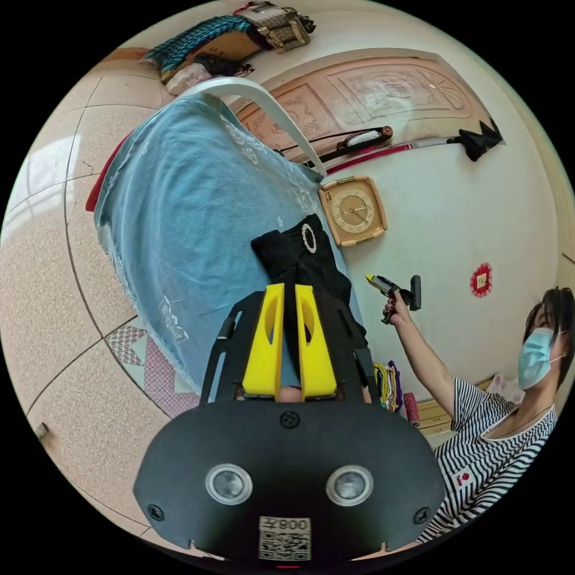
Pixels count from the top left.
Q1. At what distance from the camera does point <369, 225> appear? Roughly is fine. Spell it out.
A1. One thousand eight millimetres.

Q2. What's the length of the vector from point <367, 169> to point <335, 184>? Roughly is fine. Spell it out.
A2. Three hundred five millimetres.

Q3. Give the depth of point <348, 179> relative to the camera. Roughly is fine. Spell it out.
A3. Eight hundred ninety-three millimetres.

